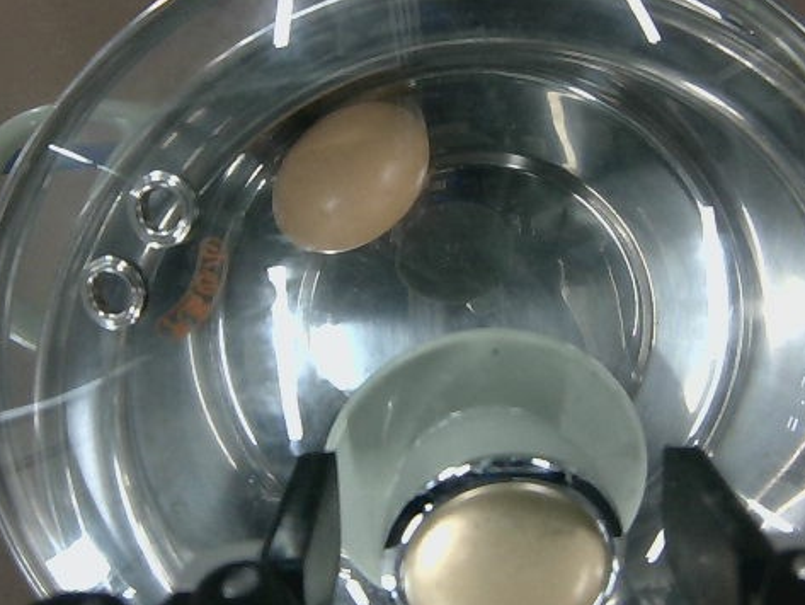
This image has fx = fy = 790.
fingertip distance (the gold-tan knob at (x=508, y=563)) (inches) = 0.8
